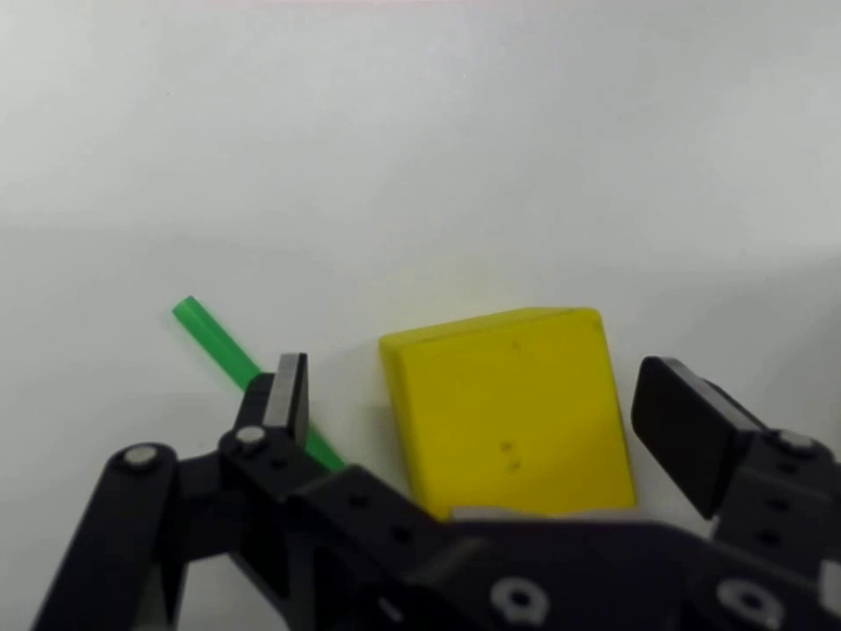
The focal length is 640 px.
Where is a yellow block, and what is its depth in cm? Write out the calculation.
Pixel: (500, 382)
Opposite edges: (401, 439), (617, 400)
Size in the image = √((617 - 401)² + (439 - 400)²) = 219 px
Actual size ≈ 5.3 cm
Distance from the camera = focal length · actual size / size in the image = 640 · 5.3 / 219 = 15.5 cm
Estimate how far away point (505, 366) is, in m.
0.154
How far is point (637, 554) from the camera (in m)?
0.094
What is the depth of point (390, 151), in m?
0.202
